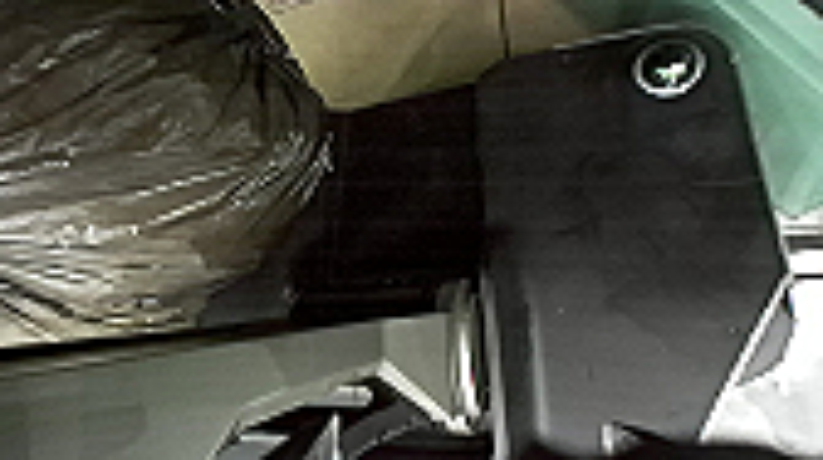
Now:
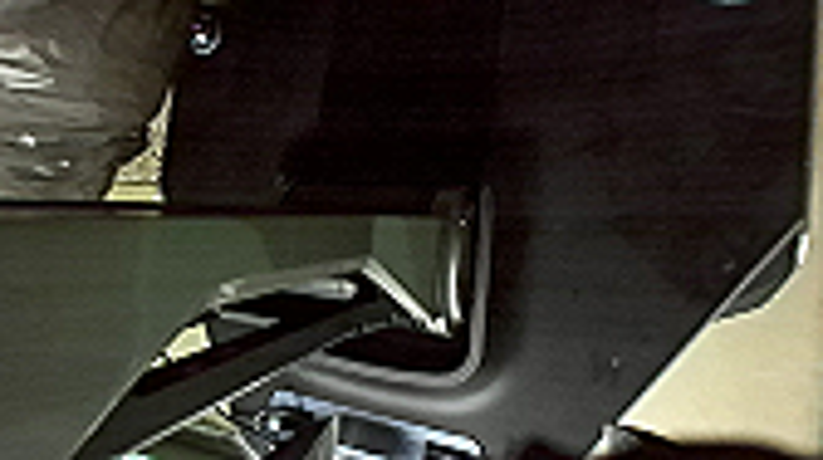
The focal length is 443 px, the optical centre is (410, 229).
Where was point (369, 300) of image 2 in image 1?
[386, 405]
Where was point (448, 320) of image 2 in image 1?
[467, 416]
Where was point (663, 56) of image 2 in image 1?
[622, 146]
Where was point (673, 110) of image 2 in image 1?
[641, 190]
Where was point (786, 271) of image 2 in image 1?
[788, 330]
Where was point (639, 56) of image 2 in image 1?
[600, 148]
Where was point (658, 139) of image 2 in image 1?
[635, 217]
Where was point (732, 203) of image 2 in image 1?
[717, 267]
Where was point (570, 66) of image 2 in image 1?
[542, 163]
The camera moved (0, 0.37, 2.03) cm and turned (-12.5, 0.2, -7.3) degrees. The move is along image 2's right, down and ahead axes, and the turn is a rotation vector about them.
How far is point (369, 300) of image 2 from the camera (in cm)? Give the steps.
Same point in image 1: (386, 405)
Lens distortion: small
Without the rotation = (386, 405) rotated by (12.5, -0.2, 7.3) degrees = (371, 297)
Shift in y = 297 - 300 = -3 px, too small to triangulate
Depth by eye ~ 26.1 cm
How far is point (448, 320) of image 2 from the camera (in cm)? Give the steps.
Same point in image 1: (467, 416)
Lens distortion: small
Without the rotation = (467, 416) rotated by (12.5, -0.2, 7.3) degrees = (445, 315)
Shift in y = 315 - 320 = -5 px, too small to triangulate
Depth by eye ~ 31.2 cm
